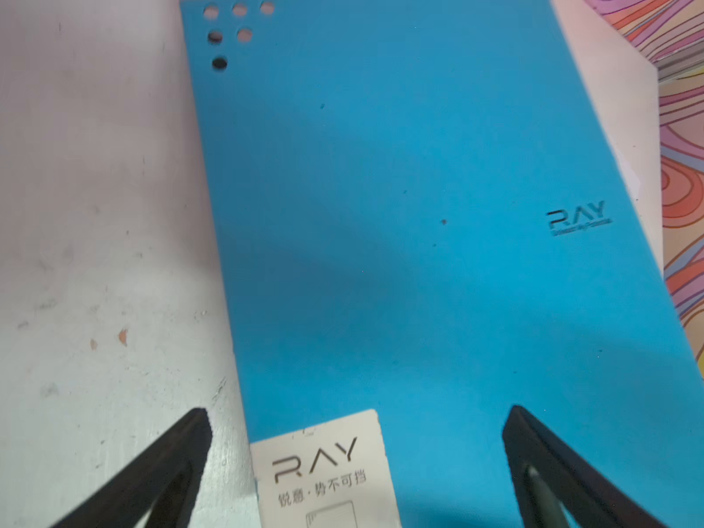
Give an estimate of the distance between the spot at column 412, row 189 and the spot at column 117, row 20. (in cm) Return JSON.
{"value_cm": 18.0}

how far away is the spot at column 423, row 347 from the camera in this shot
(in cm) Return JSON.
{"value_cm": 14.8}

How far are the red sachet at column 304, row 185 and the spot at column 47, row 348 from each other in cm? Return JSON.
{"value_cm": null}

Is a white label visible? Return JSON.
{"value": true}

